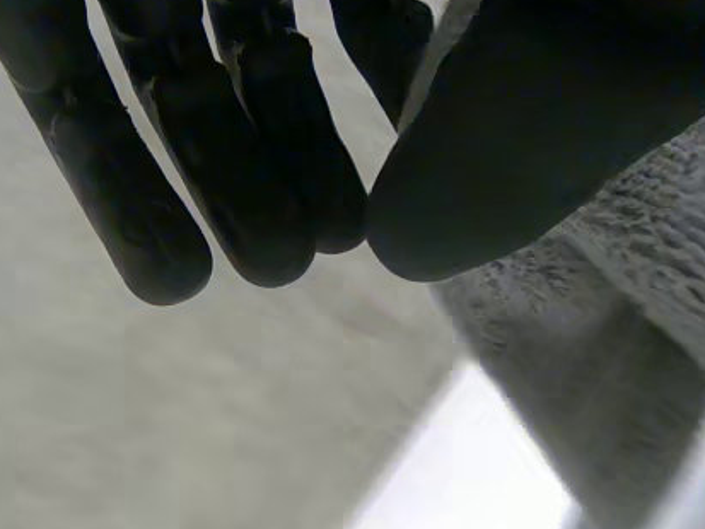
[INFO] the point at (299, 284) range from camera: 62.2 cm
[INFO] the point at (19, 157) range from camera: 55.7 cm
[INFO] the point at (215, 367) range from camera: 57.8 cm
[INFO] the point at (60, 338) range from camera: 53.9 cm
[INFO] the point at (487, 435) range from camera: 51.7 cm
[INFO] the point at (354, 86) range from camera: 68.4 cm
